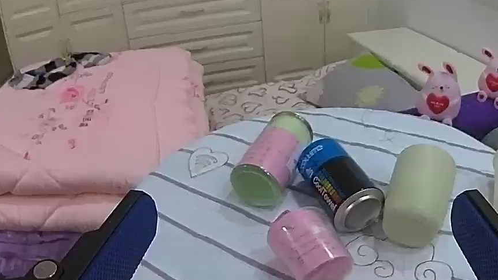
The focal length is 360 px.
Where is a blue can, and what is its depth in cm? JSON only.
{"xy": [353, 201], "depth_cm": 35.5}
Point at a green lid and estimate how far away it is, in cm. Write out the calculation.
Location: (253, 183)
Endpoints: (232, 170), (277, 203)
Span in pixels = √((277 − 232)² + (203 − 170)²) = 56 px
Actual span ≈ 6.5 cm
Depth = focal length × actual span / span in pixels = 360 × 6.5 / 56 = 41.8 cm
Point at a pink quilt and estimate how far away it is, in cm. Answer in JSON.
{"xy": [50, 159], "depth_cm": 73.5}
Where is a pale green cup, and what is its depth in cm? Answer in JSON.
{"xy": [420, 191], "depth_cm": 34.7}
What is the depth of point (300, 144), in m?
0.461
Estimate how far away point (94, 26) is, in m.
1.739
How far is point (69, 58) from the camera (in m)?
1.323
